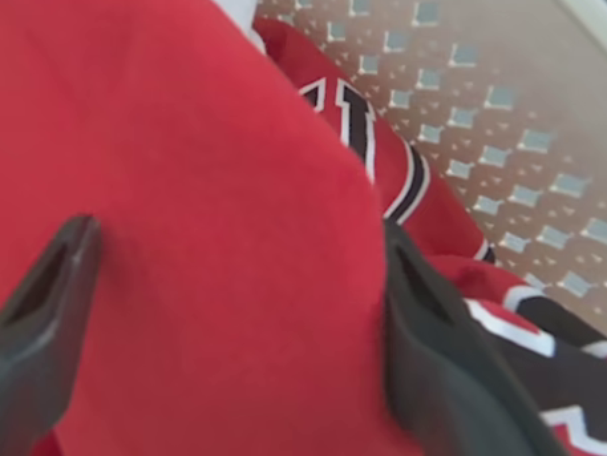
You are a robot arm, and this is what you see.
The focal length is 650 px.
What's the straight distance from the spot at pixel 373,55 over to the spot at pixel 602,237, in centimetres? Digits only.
7.7
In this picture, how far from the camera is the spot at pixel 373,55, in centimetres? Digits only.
18.7
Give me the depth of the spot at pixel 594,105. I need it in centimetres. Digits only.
15.3
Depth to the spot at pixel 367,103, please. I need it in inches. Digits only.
7.7
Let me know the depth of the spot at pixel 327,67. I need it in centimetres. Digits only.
19.5
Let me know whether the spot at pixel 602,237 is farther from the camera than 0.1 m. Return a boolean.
true
